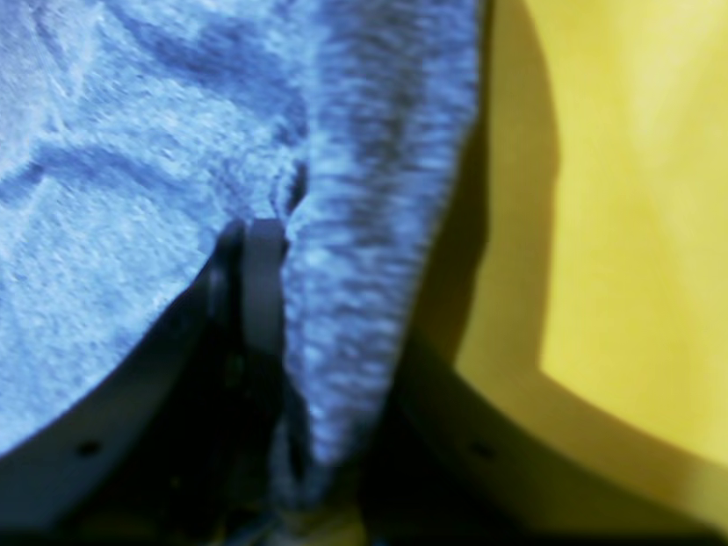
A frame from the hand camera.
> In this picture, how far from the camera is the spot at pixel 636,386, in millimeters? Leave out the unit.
85
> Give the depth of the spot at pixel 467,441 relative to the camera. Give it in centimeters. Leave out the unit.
6.3
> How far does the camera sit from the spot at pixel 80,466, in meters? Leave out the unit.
0.051
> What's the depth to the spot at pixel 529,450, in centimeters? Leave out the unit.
6.2
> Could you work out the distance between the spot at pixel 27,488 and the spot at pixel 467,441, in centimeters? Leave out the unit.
5.1
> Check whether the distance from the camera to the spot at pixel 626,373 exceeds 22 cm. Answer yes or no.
No
